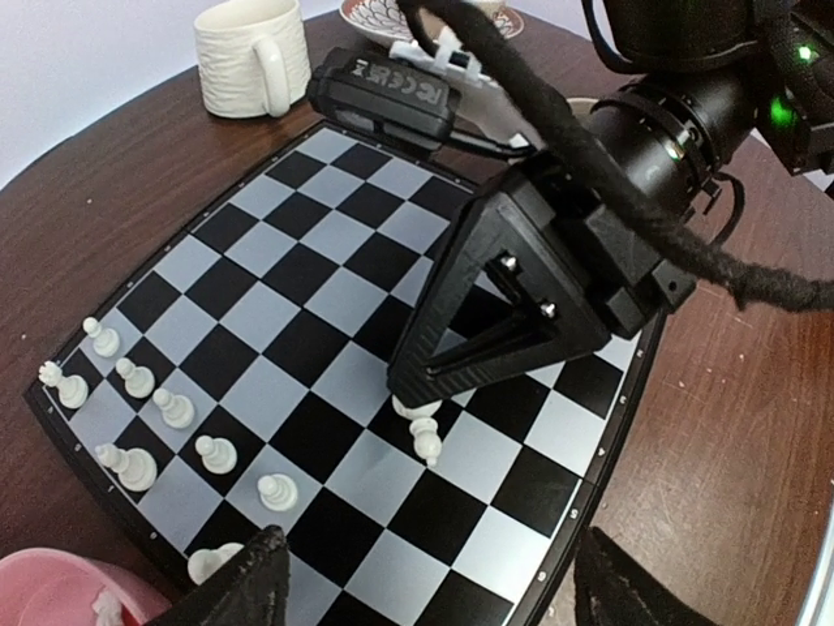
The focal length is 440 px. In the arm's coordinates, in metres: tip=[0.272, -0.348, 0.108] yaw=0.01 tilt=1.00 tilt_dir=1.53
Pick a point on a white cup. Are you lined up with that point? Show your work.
White cup: pixel (253, 61)
Going straight down, the gripper lands at: (417, 564)
Gap right in the image ≈ -0.138 m
Gap up in the image ≈ 0.315 m
Image right, in the arm's axes = (cos(yaw), sin(yaw)) = (cos(0.01), sin(0.01)) = (1.000, 0.010)
Image up, in the arm's axes = (-sin(yaw), cos(yaw)) = (-0.010, 1.000)
Move = gap right * image right + gap up * image up = -0.138 * (1.000, 0.010) + 0.315 * (-0.010, 1.000) = (-0.141, 0.314) m
New position = tip + move = (0.272, -0.348) + (-0.141, 0.314) = (0.131, -0.034) m
Distance to move = sqrt((-0.141)^2 + 0.314^2) = 0.344 m
Lined up (within 0.02 m)? 0.344 >= 0.02, so no
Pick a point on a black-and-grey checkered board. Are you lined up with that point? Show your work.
Black-and-grey checkered board: pixel (267, 316)
Going straight down, the gripper lands at: (417, 564)
Gap right in the image ≈ -0.079 m
Gap up in the image ≈ 0.113 m
Image right, in the arm's axes = (cos(yaw), sin(yaw)) = (cos(0.01), sin(0.01)) = (1.000, 0.010)
Image up, in the arm's axes = (-sin(yaw), cos(yaw)) = (-0.010, 1.000)
Move = gap right * image right + gap up * image up = -0.079 * (1.000, 0.010) + 0.113 * (-0.010, 1.000) = (-0.080, 0.112) m
New position = tip + move = (0.272, -0.348) + (-0.080, 0.112) = (0.192, -0.236) m
Distance to move = sqrt((-0.080)^2 + 0.112^2) = 0.138 m
Lined up (within 0.02 m)? 0.138 >= 0.02, so no
